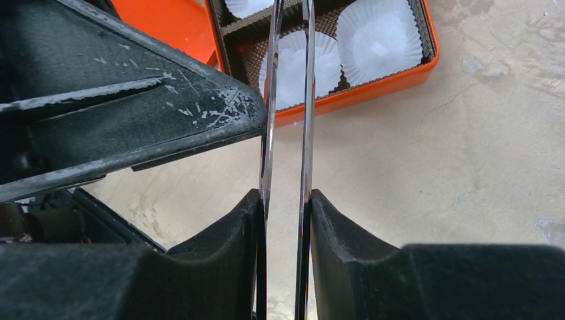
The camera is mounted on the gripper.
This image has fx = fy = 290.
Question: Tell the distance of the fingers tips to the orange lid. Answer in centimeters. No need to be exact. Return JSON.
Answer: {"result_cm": 34}

